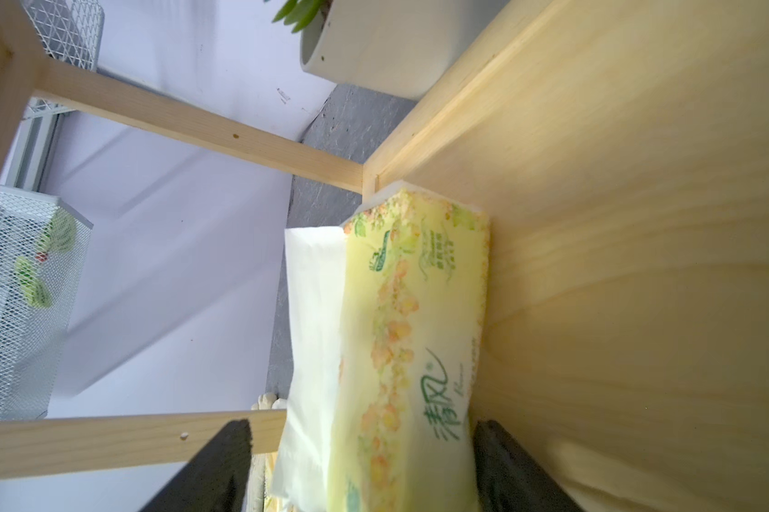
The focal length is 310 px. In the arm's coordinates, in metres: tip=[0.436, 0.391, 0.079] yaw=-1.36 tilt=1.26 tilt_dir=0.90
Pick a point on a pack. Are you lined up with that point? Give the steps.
Pack: pixel (412, 355)
Where the gripper would land, going straight down: (476, 433)
Gap right in the image ≈ 0.025 m (measured parallel to the ground, though from here the point appears left of the landing spot)
Gap up in the image ≈ 0.022 m
Image right, in the arm's axes = (cos(yaw), sin(yaw)) = (cos(-1.36), sin(-1.36)) = (0.209, -0.978)
Image up, in the arm's axes = (-sin(yaw), cos(yaw)) = (0.978, 0.209)
Move = gap right × image right + gap up × image up = 0.025 × (0.209, -0.978) + 0.022 × (0.978, 0.209) = (0.027, -0.020) m
Target = tip + move = (0.436, 0.391) + (0.027, -0.020) = (0.463, 0.371) m
Distance to move = √(0.027² + (-0.020)²) = 0.034 m
Lined up (within 0.02 m)? 0.034 ≥ 0.02, so no
